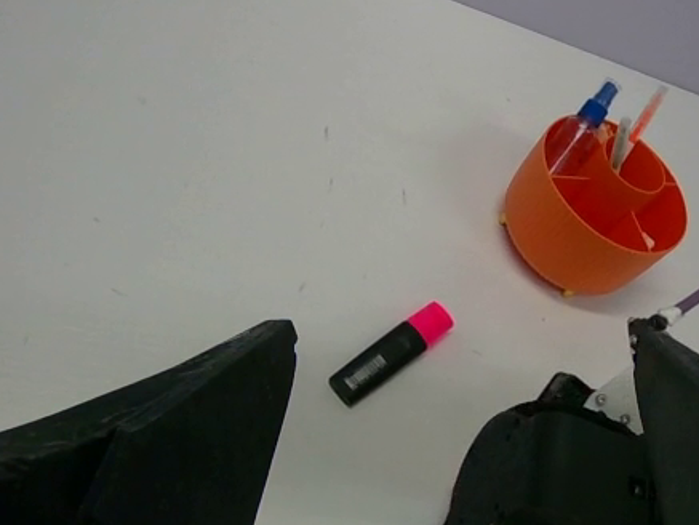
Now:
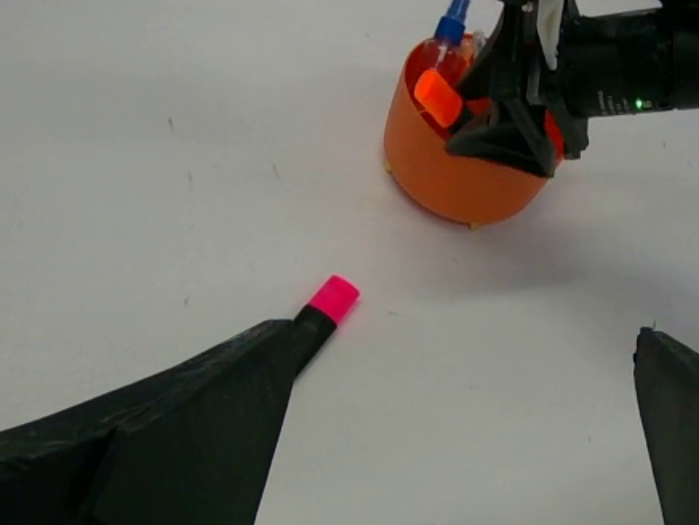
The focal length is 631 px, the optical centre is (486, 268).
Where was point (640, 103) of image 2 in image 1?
moved
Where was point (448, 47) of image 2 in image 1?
[588, 126]
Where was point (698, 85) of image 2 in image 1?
moved
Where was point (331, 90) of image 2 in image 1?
[469, 139]
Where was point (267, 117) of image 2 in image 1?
[409, 148]
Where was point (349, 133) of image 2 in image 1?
[475, 181]
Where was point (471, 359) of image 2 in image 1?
hidden
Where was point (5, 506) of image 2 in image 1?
on the gripper
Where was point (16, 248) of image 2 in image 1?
[177, 202]
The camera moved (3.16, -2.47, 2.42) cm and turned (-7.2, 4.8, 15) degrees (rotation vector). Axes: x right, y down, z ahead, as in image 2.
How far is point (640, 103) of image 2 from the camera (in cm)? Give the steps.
Same point in image 1: it moved, so can't triangulate
Estimated depth ≈ 34.9 cm
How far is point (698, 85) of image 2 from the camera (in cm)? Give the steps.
Same point in image 1: it moved, so can't triangulate
Estimated depth ≈ 33.3 cm
